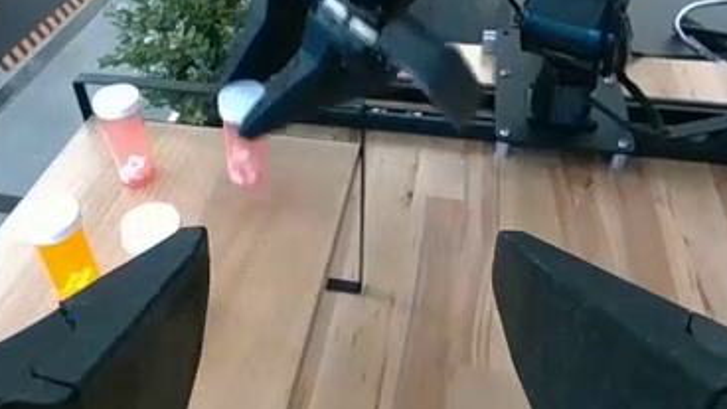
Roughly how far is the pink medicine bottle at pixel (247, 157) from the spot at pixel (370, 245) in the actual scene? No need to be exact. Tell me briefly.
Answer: That's roughly 196 millimeters.
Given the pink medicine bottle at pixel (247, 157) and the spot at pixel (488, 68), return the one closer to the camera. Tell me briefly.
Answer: The pink medicine bottle at pixel (247, 157), I think.
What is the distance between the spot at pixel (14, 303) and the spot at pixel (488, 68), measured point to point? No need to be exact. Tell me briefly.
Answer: I get 566 millimeters.
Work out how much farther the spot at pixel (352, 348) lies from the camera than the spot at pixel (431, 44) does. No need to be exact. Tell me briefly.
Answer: Roughly 162 millimeters farther from the camera.
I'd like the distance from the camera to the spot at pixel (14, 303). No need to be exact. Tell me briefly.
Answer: The depth is 326 millimeters.
